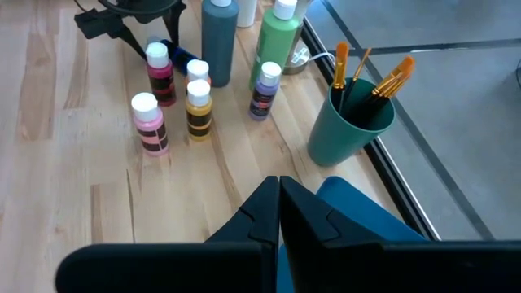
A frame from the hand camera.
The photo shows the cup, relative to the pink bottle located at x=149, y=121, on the right.
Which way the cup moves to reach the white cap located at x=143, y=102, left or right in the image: left.
